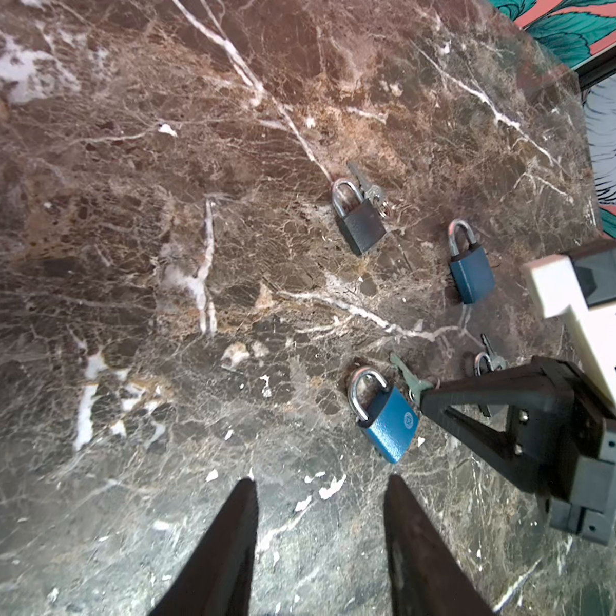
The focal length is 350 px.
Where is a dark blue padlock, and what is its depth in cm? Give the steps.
Location: (389, 420)
Endpoints: (362, 428), (402, 395)
Size in pixels = √((402 − 362)² + (428 − 395)²) = 52 px
True size ≈ 3.6 cm
Distance from the camera = focal length × true size ÷ size in pixels = 350 × 3.6 ÷ 52 = 24.2 cm
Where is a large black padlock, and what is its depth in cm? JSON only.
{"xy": [362, 227], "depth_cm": 24.6}
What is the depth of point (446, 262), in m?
0.314
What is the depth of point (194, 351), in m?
0.184
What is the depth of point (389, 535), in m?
0.088
